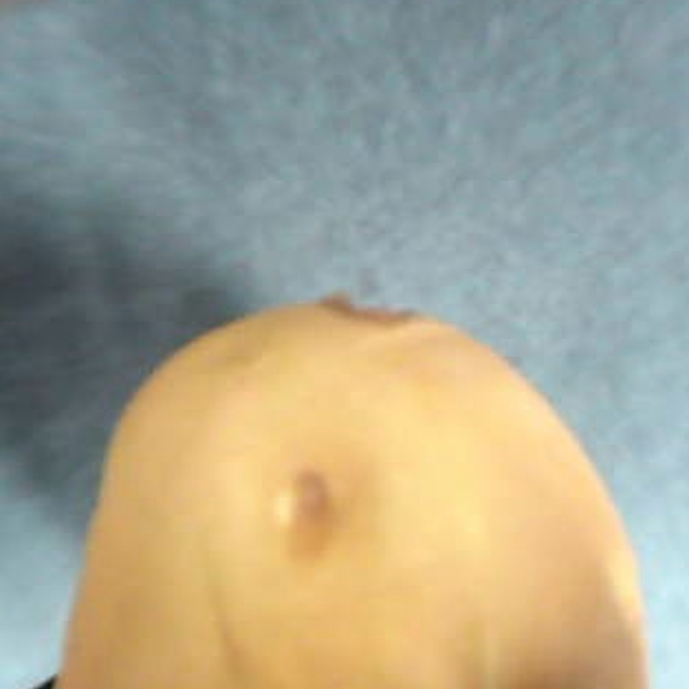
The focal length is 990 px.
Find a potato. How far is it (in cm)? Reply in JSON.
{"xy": [351, 674], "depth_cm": 7.7}
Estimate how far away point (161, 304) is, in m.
0.140
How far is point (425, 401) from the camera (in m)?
0.084
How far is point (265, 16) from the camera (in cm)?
12.9
